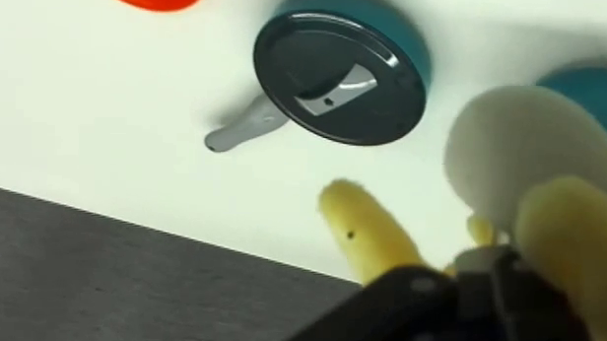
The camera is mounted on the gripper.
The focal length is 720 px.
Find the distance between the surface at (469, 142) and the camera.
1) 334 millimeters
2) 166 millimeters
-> 2)
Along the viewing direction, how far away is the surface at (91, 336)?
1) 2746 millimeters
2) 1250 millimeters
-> 2)
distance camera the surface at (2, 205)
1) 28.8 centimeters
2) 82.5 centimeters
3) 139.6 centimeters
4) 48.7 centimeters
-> 3)
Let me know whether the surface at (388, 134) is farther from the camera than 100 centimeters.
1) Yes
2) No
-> 2)
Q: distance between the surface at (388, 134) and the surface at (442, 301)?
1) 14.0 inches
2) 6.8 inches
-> 1)
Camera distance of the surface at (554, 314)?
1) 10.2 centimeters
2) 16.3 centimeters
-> 1)
